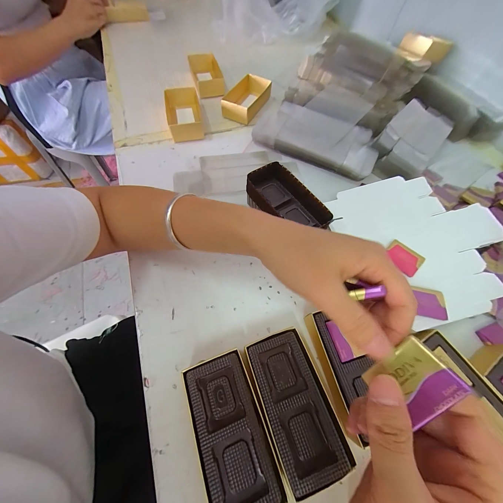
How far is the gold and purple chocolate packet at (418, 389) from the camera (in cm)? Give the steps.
Edge pixels: (397, 346), (454, 405)
Physical span ≈ 4.5 cm
Apparent span = √((454 − 397)² + (405 − 346)²) = 82 px
Focal length ≈ 210 px
Distance = focal length × physical span ÷ apparent span = 210 × 4.5 ÷ 82 = 11.5 cm
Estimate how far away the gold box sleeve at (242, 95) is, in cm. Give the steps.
Edge pixels: (262, 77), (228, 119)
Physical span ≈ 10.8 cm
Apparent span = √((262 − 228)² + (119 − 77)²) = 54 px
Distance = focal length × physical span ÷ apparent span = 210 × 10.8 ÷ 54 = 42.0 cm
